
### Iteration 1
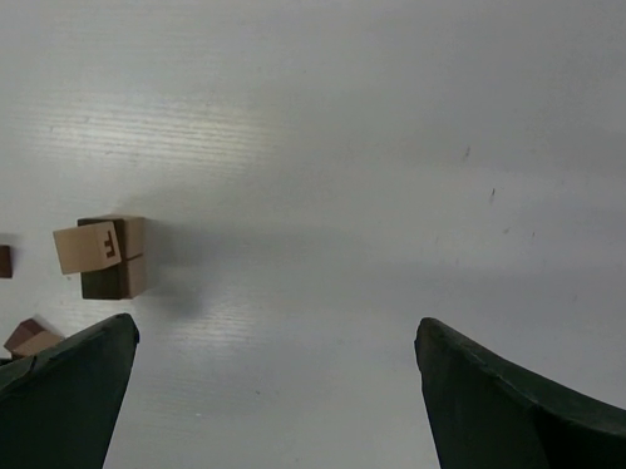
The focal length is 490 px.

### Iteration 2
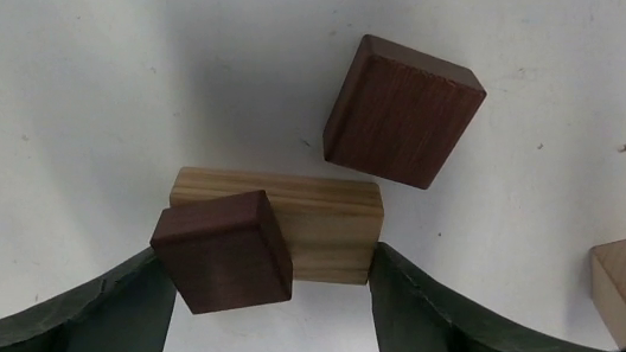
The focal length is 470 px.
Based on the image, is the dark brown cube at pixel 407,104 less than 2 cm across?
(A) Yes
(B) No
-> B
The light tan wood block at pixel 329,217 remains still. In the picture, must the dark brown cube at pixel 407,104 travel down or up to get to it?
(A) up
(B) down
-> B
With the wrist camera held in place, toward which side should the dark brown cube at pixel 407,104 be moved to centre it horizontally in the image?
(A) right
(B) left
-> B
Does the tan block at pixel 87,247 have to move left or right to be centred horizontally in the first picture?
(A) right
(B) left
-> A
